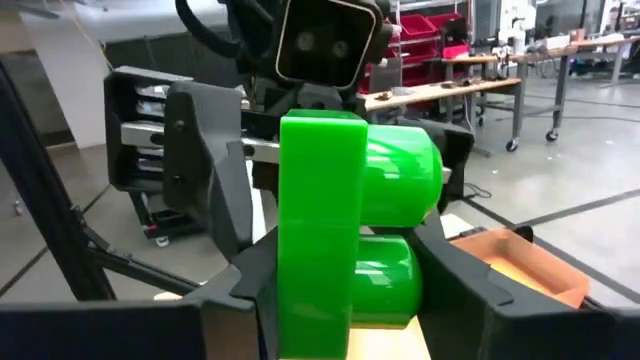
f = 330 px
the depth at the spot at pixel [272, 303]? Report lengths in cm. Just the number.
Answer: 7.3
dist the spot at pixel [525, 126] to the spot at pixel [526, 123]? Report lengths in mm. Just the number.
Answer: 148
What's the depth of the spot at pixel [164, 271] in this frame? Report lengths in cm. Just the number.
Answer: 50.3
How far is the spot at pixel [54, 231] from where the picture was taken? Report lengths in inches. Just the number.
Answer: 16.8
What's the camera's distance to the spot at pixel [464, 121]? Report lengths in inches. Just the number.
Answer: 151.8
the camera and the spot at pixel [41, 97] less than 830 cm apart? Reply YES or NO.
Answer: YES
